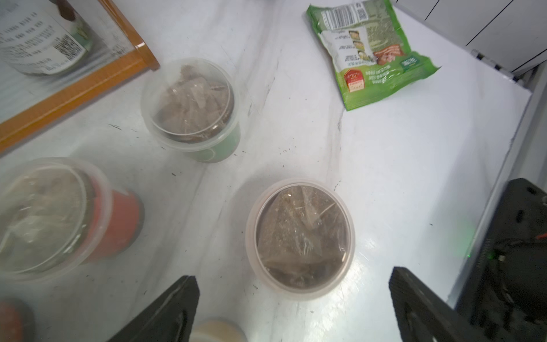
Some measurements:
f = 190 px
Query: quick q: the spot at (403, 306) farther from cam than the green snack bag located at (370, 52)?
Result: No.
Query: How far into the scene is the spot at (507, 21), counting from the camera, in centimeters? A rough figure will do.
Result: 25
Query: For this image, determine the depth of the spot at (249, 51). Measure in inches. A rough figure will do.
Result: 9
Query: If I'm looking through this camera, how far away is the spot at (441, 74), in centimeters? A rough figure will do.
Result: 24
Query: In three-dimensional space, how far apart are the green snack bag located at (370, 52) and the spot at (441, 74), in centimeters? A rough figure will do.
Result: 10
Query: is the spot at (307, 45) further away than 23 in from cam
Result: No.
